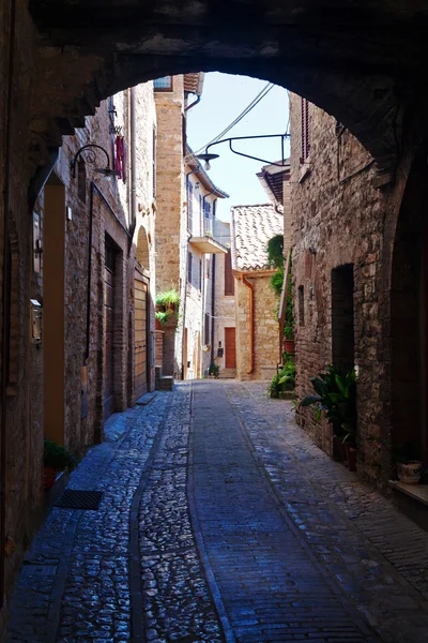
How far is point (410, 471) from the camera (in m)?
6.02
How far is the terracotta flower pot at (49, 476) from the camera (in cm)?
591.8
